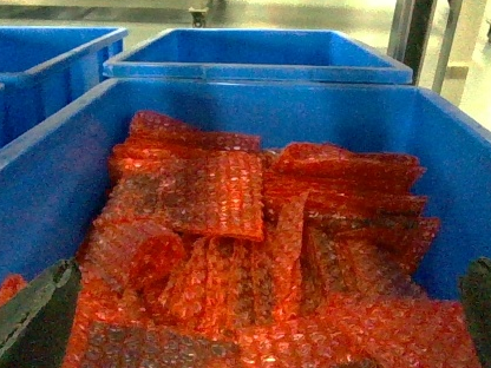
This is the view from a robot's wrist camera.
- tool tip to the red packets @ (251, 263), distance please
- About 0.263 meters straight-line.
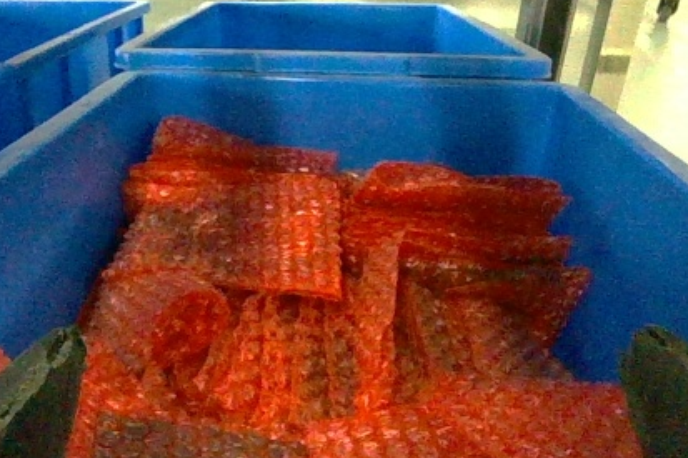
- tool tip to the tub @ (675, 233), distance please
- About 0.282 meters straight-line.
